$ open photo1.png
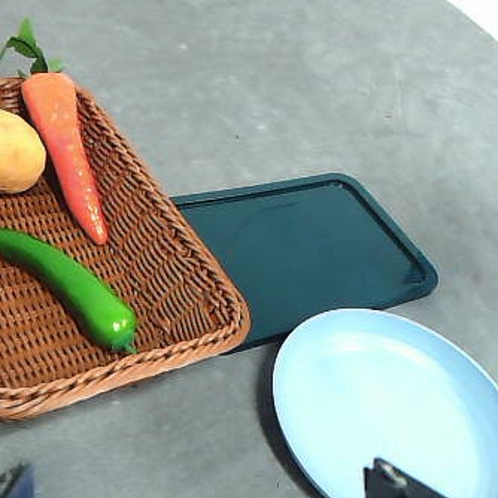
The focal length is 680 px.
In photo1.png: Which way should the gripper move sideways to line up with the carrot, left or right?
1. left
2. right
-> 1. left
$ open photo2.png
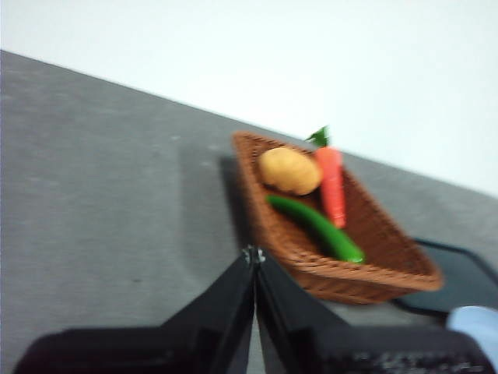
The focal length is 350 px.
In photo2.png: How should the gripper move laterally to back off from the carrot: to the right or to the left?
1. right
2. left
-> 2. left
